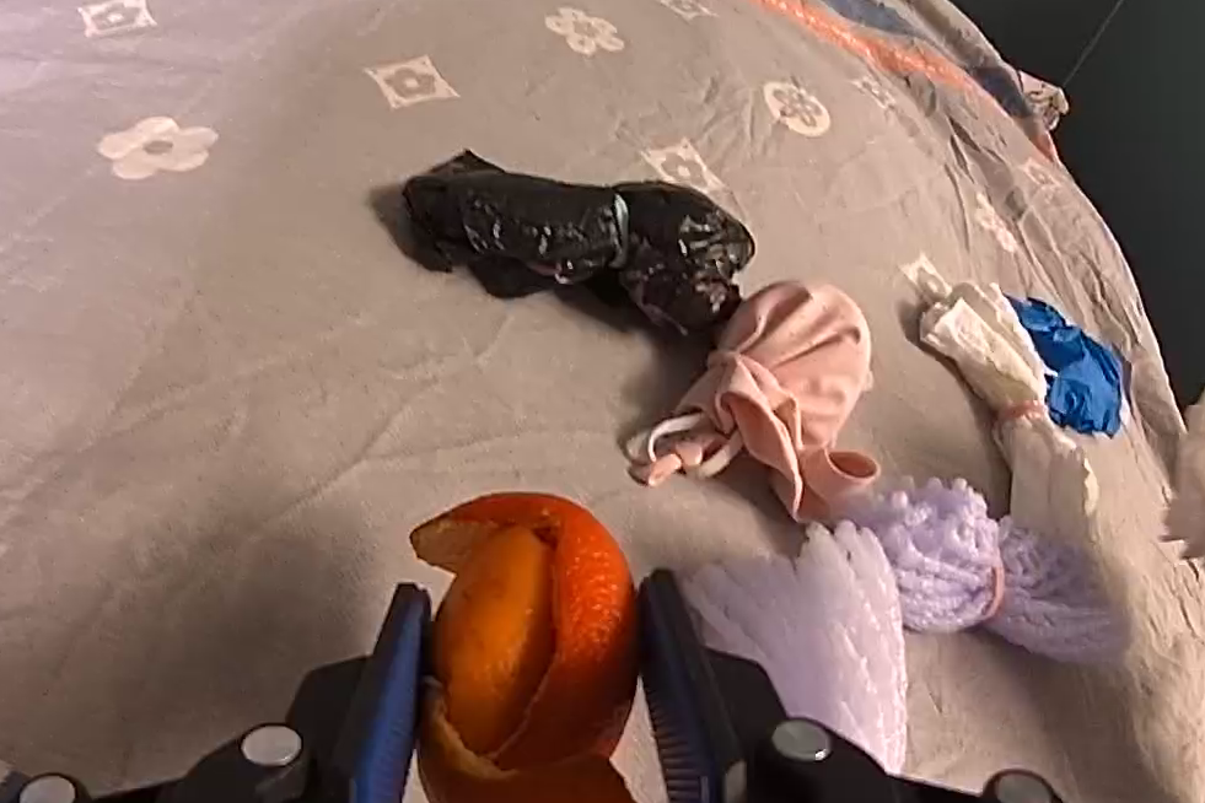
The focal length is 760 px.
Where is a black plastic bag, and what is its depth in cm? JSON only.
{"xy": [670, 247], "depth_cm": 25.1}
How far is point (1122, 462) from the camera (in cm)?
34.0
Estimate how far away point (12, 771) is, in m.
0.120
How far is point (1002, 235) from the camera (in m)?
0.413
